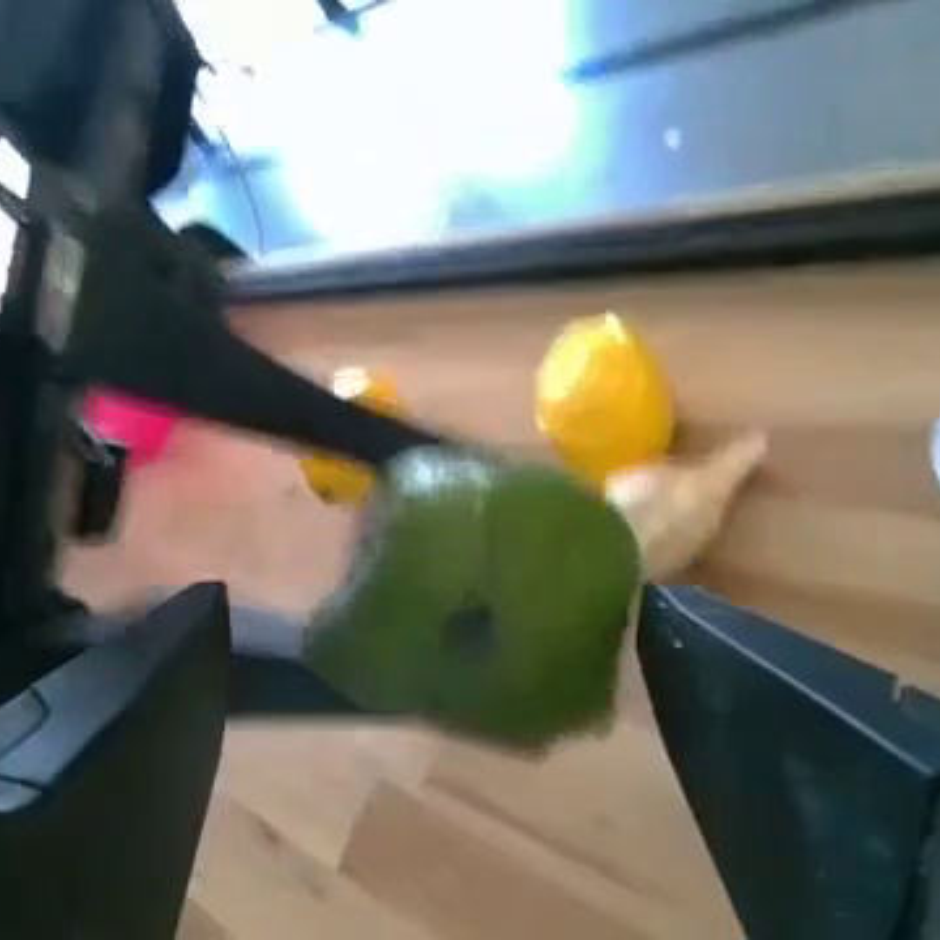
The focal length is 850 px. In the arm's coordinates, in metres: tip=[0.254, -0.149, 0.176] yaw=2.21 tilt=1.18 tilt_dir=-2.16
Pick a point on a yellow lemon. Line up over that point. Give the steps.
Yellow lemon: pixel (601, 390)
Spot straight below the gripper: (454, 617)
Offset right in the picture ≈ -0.020 m (as if seen from straight overhead; perspective puts the point's pixel right of the landing spot)
Offset up in the picture ≈ 0.163 m
Picture right, in the arm's axes = (cos(yaw), sin(yaw)) = (cos(2.21), sin(2.21)) = (-0.597, 0.803)
Picture up, in the arm's axes = (-sin(yaw), cos(yaw)) = (-0.803, -0.597)
Move = offset right × picture right + offset up × picture up = -0.020 × (-0.597, 0.803) + 0.163 × (-0.803, -0.597) = (-0.119, -0.113) m
New position = tip + move = (0.254, -0.149) + (-0.119, -0.113) = (0.135, -0.262) m
Length of the move = √((-0.119)² + (-0.113)²) = 0.164 m
Lined up already (within 0.02 m)? 0.164 ≥ 0.02, so no
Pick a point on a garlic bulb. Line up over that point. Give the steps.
Garlic bulb: pixel (672, 497)
Spot straight below the gripper: (454, 617)
Offset right in the picture ≈ -0.008 m (as if seen from straight overhead; perspective puts the point's pixel right of the landing spot)
Offset up in the picture ≈ 0.116 m
Picture right, in the arm's axes = (cos(yaw), sin(yaw)) = (cos(2.21), sin(2.21)) = (-0.597, 0.803)
Picture up, in the arm's axes = (-sin(yaw), cos(yaw)) = (-0.803, -0.597)
Move = offset right × picture right + offset up × picture up = -0.008 × (-0.597, 0.803) + 0.116 × (-0.803, -0.597) = (-0.088, -0.076) m
New position = tip + move = (0.254, -0.149) + (-0.088, -0.076) = (0.166, -0.225) m
Length of the move = √((-0.088)² + (-0.076)²) = 0.116 m
Lined up already (within 0.02 m)? 0.116 ≥ 0.02, so no
